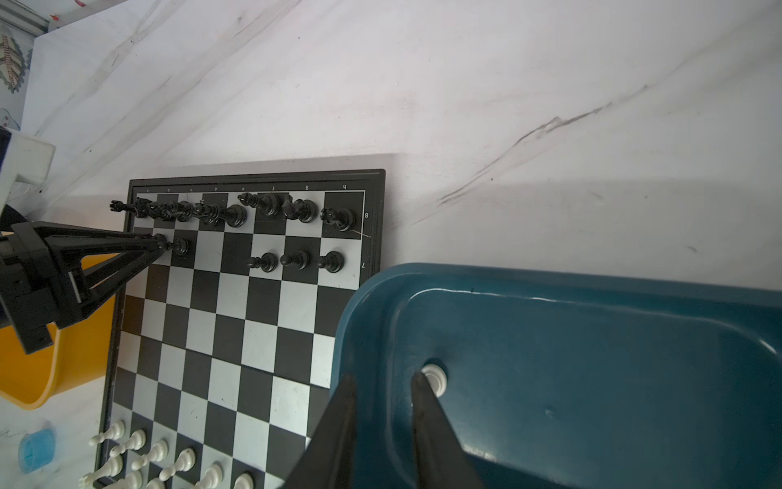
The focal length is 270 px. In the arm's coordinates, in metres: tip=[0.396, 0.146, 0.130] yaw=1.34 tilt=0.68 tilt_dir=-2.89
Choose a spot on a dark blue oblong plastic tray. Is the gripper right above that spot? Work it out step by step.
Dark blue oblong plastic tray: pixel (591, 359)
Going straight down, the gripper lands at: (433, 324)
Offset right in the picture: about 0.096 m
Offset up in the picture: about -0.014 m
Picture right, in the arm's axes = (cos(yaw), sin(yaw)) = (cos(1.34), sin(1.34)) = (0.229, 0.973)
Picture up, in the arm's axes = (-sin(yaw), cos(yaw)) = (-0.973, 0.229)
Move = offset right * picture right + offset up * picture up = 0.096 * (0.229, 0.973) + (-0.014) * (-0.973, 0.229) = (0.036, 0.090) m
New position = tip + move = (0.396, 0.146) + (0.036, 0.090) = (0.432, 0.236) m
Length of the move = sqrt(0.036^2 + 0.090^2) = 0.097 m
Lined up (within 0.02 m)? 0.097 >= 0.02, so no
